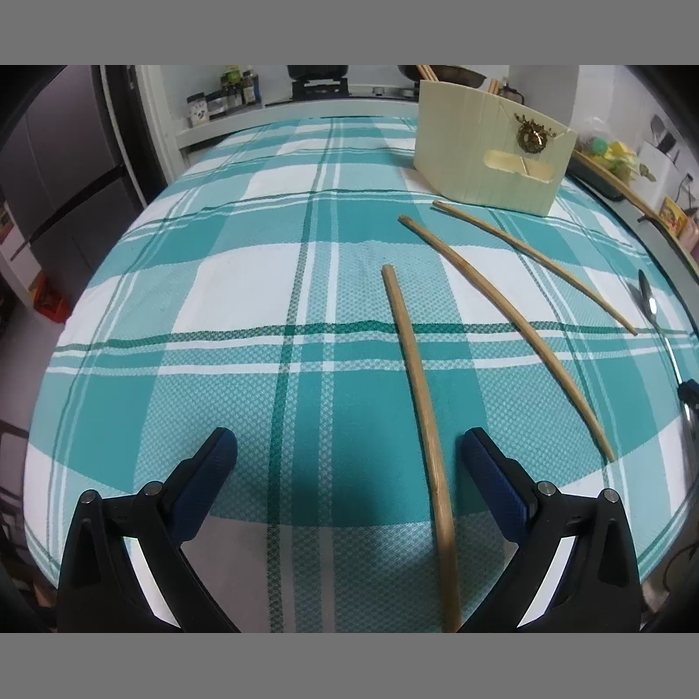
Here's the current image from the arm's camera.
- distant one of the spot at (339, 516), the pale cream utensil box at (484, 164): The pale cream utensil box at (484, 164).
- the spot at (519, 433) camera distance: 105 millimetres.
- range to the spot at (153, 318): 149 millimetres.
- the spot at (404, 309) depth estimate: 142 millimetres.
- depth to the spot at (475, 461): 90 millimetres.
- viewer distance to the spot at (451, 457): 103 millimetres.
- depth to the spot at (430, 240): 176 millimetres.
